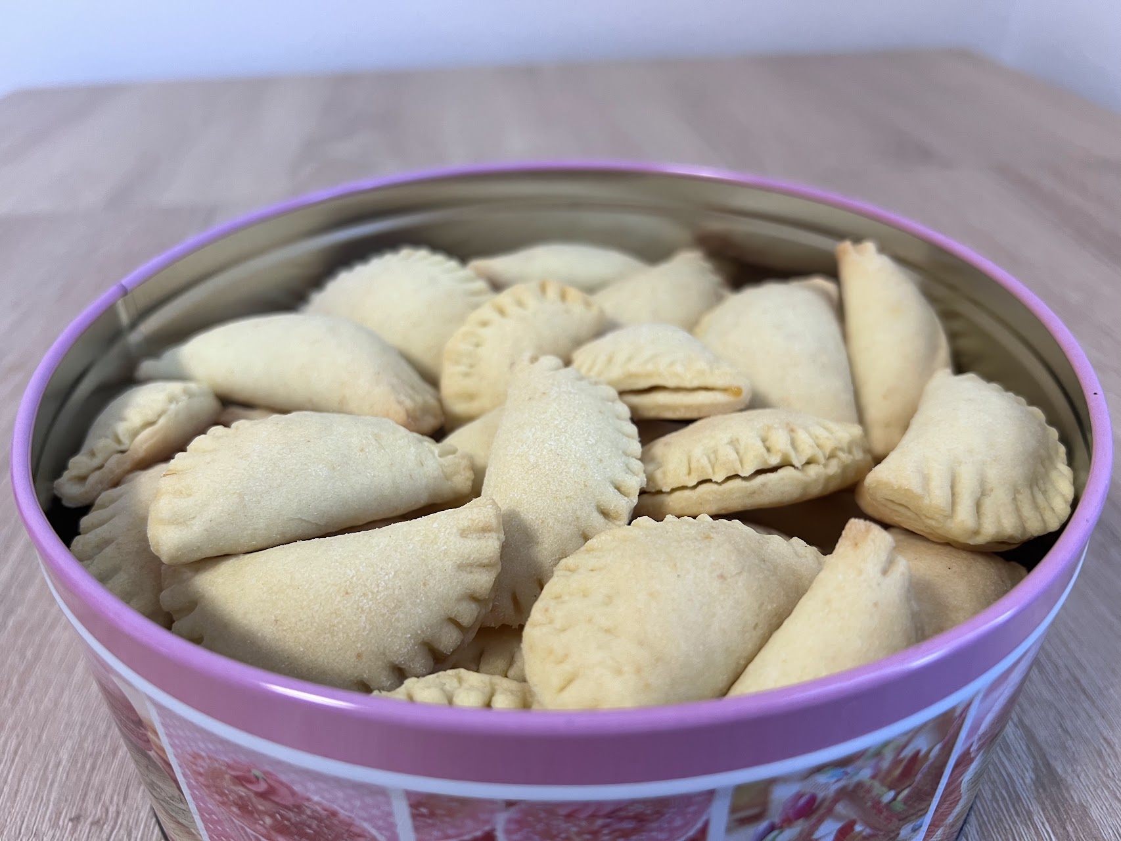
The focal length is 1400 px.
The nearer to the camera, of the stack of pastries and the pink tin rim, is the pink tin rim.
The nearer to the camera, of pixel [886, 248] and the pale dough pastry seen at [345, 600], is the pale dough pastry seen at [345, 600].
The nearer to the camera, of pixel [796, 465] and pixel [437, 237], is pixel [796, 465].
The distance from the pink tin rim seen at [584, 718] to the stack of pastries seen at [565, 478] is 77 millimetres.
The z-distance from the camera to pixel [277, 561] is 264 millimetres.
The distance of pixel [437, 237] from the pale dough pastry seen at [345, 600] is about 174 millimetres.
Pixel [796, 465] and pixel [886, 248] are 103 millimetres apart.
